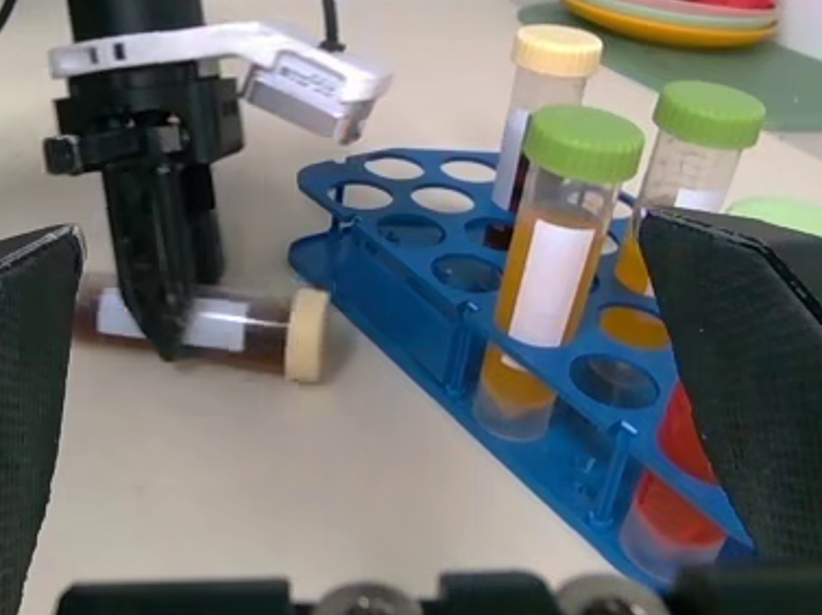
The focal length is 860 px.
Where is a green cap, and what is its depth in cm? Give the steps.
Location: (591, 145)
Edge pixels: (527, 129), (639, 157)
Size in pixels = √((639 − 527)² + (157 − 129)²) = 115 px
Actual size ≈ 3.5 cm
Distance = focal length × actual size ÷ size in pixels = 860 × 3.5 ÷ 115 = 26.2 cm
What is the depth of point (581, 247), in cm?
27.4
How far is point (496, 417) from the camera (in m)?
0.307
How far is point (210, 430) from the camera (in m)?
0.310
